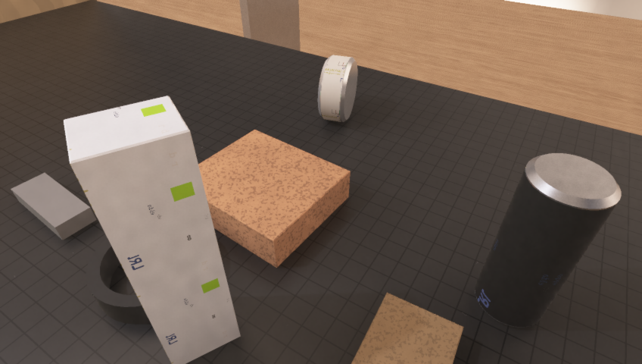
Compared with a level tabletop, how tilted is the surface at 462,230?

Around 0 deg

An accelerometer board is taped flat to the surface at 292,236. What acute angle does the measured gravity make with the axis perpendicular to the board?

Around 90 deg

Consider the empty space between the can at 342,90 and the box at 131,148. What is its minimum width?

Around 271 mm

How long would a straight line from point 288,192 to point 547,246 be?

Around 218 mm

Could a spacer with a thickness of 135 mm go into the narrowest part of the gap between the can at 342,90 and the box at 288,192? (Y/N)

N

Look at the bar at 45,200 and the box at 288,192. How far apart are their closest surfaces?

Around 82 mm

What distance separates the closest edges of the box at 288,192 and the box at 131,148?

Around 49 mm

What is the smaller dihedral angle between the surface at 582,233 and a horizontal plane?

Around 90 deg

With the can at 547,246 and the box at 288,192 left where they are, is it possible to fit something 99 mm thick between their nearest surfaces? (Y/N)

Y

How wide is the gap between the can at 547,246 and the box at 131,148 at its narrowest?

Around 192 mm

